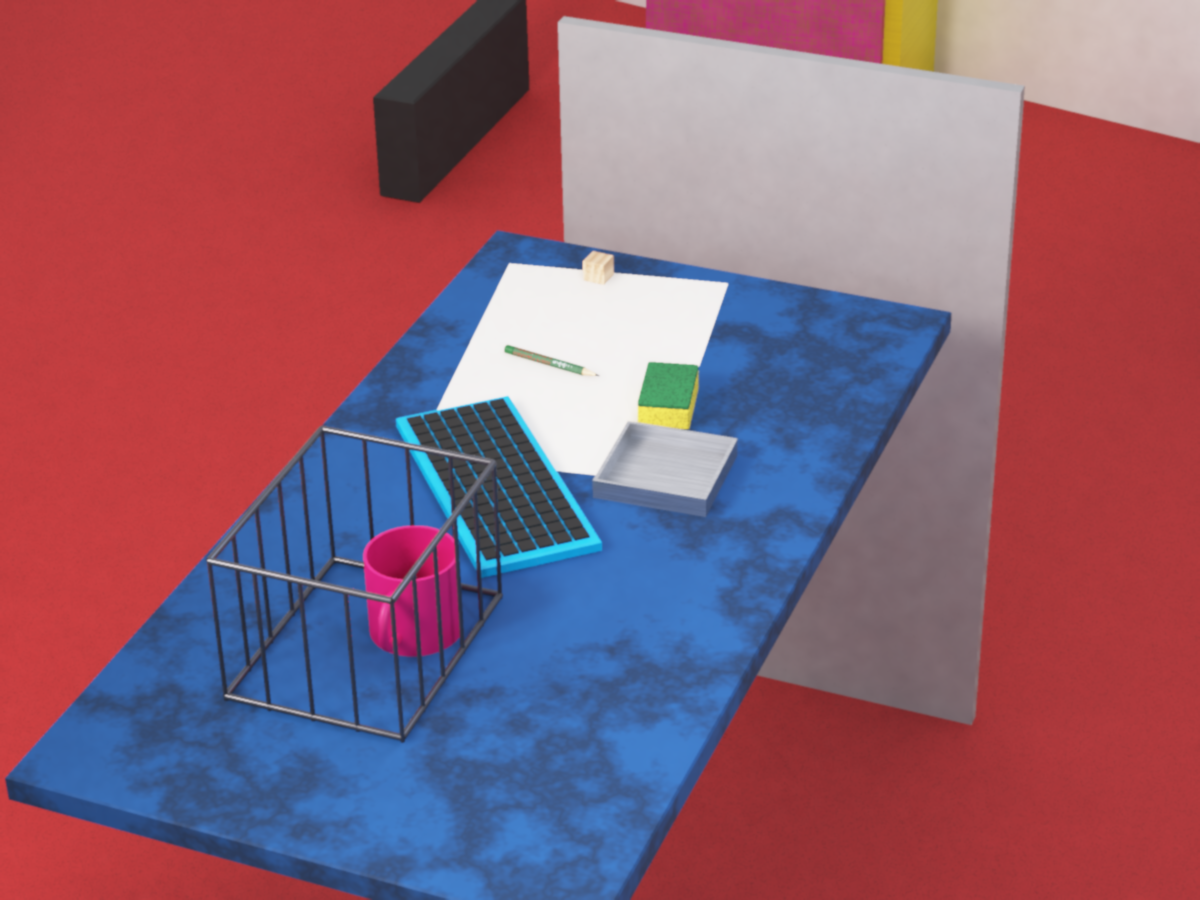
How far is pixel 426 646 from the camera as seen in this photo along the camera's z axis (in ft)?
8.245

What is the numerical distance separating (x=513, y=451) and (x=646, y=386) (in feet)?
0.581

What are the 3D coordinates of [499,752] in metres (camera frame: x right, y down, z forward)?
(-0.092, 0.278, 2.395)

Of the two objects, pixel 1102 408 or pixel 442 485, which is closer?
pixel 442 485

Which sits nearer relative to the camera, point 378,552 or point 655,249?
point 378,552

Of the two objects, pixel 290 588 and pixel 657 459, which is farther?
pixel 657 459

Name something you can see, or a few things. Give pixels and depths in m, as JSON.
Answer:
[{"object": "keyboard", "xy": [523, 485], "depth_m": 2.729}, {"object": "tray", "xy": [665, 468], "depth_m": 2.776}]

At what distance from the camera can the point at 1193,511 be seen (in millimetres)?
4089

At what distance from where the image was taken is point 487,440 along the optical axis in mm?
2805

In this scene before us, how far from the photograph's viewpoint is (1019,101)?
3.132 m

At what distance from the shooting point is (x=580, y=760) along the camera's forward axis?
93.85 inches

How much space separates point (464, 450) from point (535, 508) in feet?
0.437

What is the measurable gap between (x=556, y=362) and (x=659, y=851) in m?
0.819

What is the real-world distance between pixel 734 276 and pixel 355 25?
2.753 metres

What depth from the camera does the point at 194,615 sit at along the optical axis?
8.461 feet

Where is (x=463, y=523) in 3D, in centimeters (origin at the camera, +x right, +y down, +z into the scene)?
(-14.0, 7.6, 267.8)

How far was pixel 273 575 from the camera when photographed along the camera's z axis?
2.355 metres

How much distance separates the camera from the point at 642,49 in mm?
3292
